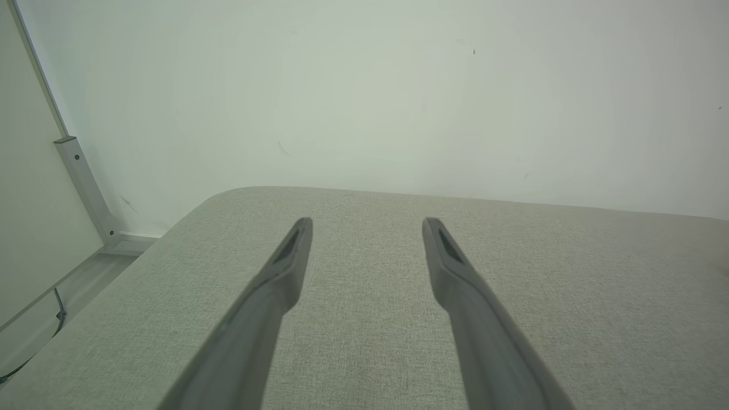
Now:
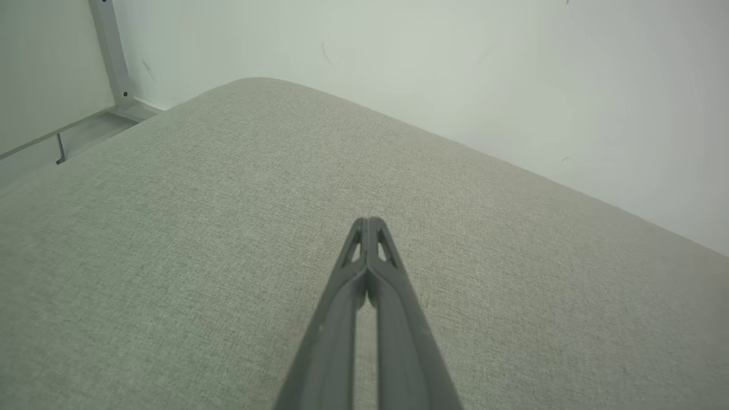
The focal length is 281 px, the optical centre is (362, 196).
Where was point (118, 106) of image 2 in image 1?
[106, 245]
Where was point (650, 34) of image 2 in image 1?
[552, 51]
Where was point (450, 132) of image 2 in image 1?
[415, 182]
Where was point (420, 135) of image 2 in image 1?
[380, 201]
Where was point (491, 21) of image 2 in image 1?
[414, 84]
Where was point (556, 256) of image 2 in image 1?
[527, 287]
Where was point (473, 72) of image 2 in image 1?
[415, 127]
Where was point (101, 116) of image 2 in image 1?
[93, 258]
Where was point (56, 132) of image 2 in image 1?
[52, 287]
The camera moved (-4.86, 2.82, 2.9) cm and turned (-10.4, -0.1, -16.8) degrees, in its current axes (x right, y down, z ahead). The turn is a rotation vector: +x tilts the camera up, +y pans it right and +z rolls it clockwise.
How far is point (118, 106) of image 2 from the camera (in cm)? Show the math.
Same point in image 1: (106, 245)
Lens distortion: too large to triangulate
Depth ≈ 68.0 cm
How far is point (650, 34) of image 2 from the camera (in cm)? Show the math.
Same point in image 1: (552, 51)
Lens distortion: too large to triangulate
Depth ≈ 44.5 cm
